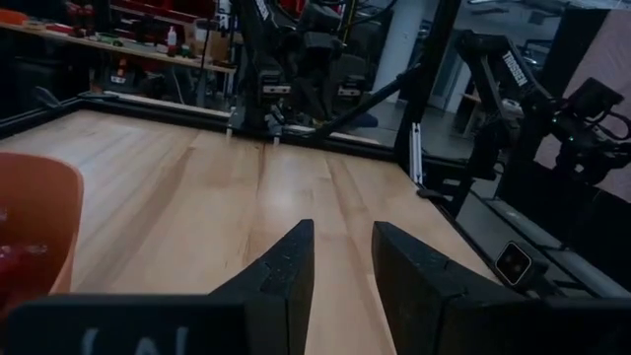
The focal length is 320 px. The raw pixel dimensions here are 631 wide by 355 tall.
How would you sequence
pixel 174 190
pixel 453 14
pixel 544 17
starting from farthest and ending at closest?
1. pixel 544 17
2. pixel 453 14
3. pixel 174 190

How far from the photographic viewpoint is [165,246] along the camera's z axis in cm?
34.2

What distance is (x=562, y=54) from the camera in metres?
2.348

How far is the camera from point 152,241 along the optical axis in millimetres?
346

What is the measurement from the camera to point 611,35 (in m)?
2.119

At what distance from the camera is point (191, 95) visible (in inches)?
126.30

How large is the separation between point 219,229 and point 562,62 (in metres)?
2.914

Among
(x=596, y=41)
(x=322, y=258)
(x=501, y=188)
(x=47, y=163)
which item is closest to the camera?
(x=47, y=163)

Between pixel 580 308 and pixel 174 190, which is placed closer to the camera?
pixel 580 308

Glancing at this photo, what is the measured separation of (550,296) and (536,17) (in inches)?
199.37

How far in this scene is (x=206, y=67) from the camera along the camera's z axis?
2719 mm

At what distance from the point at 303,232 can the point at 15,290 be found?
227mm

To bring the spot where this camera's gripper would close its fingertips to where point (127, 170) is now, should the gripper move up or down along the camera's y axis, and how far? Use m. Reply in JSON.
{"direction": "up", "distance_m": 0.035}

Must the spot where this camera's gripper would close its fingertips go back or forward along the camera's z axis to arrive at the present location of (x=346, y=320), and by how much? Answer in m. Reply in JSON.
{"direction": "forward", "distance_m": 0.196}

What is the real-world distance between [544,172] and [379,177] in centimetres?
270.2

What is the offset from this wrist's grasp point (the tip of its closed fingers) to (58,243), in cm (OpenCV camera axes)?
(-19.4, 2.5, 11.4)

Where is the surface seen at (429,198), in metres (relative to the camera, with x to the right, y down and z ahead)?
(0.222, 0.036, 0.635)

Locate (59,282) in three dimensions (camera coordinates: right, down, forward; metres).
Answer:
(-0.148, 0.058, 0.181)

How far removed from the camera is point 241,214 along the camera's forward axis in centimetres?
43.5

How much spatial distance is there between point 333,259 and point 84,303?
36.8 centimetres

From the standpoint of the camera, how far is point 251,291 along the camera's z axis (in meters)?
0.060

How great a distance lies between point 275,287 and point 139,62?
10.776 ft

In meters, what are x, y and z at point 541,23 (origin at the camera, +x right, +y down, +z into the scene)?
(2.890, -2.035, 4.073)

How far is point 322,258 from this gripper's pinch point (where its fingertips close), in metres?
0.286

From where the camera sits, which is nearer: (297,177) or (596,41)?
(297,177)

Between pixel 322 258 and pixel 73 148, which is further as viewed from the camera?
pixel 73 148

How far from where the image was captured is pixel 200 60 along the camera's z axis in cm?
282.2
